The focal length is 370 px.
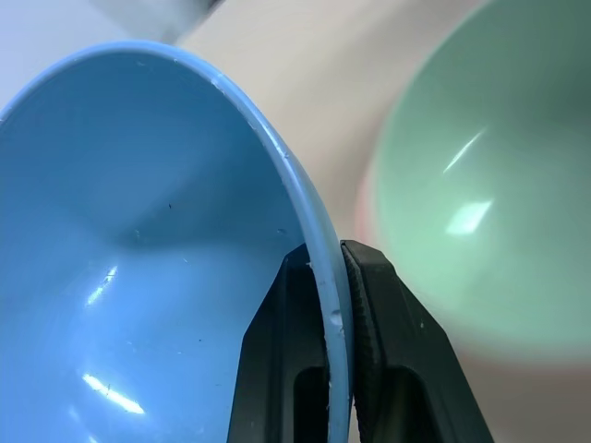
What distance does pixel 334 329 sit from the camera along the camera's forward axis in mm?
62

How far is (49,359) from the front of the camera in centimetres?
13.9

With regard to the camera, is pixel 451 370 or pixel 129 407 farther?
pixel 129 407

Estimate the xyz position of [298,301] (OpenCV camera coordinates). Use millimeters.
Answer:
(1, 14, 67)

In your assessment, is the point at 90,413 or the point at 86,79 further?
the point at 90,413

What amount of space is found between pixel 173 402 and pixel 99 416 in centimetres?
3.0

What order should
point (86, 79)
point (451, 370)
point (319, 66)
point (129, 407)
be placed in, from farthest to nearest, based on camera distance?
point (319, 66), point (129, 407), point (86, 79), point (451, 370)

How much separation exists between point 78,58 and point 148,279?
0.270 ft

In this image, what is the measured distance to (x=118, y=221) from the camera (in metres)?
0.145

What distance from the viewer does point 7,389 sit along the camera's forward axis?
0.434ft

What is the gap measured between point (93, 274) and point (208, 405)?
7.0 cm

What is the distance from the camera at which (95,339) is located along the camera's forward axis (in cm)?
14.2

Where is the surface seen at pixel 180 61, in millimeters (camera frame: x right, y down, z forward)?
(-24, -34, 76)

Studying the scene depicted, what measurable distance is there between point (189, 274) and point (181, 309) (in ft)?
0.043

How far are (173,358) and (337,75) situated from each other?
0.275m

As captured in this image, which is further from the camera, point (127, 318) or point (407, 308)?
point (127, 318)

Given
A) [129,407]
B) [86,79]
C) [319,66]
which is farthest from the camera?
[319,66]

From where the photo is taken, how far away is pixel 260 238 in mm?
123

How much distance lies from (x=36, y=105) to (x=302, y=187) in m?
0.085

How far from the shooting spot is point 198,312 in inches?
5.17

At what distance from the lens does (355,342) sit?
6.7 centimetres

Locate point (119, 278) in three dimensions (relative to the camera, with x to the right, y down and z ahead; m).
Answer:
(-0.071, 0.022, 0.145)

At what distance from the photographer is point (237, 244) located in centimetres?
12.8
